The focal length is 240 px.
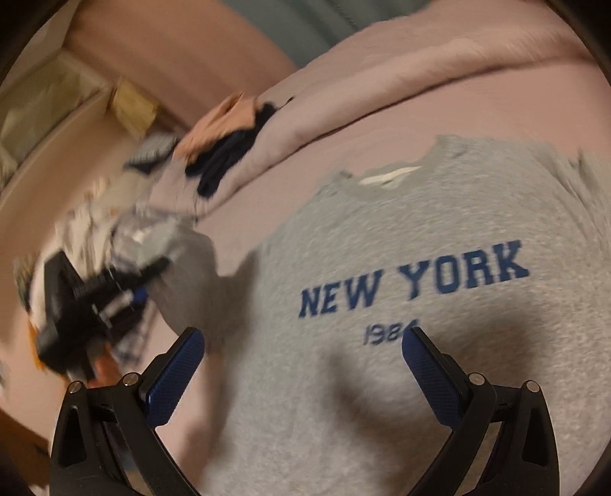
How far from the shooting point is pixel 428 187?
19.8 centimetres

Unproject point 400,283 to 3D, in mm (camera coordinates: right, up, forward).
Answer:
(75, -17, 174)

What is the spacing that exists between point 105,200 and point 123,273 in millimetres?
1020

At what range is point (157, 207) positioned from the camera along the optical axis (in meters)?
0.714

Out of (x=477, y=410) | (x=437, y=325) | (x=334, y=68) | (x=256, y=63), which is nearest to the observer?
(x=477, y=410)

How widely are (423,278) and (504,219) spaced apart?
0.084m

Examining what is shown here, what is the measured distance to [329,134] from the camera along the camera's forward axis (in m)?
0.425

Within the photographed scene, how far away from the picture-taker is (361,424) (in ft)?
0.433

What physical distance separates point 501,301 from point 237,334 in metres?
0.278

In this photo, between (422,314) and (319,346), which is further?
(319,346)

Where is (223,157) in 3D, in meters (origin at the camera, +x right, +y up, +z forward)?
(-0.210, 0.272, 0.544)

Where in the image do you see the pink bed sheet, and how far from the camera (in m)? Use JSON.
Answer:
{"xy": [325, 149], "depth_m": 0.397}

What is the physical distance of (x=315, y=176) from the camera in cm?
36.7

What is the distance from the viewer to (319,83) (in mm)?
478

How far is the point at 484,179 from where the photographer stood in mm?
155

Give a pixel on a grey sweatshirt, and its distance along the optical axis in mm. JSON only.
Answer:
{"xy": [401, 237], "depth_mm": 194}

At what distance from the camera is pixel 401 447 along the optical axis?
4.14 inches

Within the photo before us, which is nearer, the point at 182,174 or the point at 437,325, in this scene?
the point at 437,325

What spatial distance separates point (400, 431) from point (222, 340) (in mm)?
252
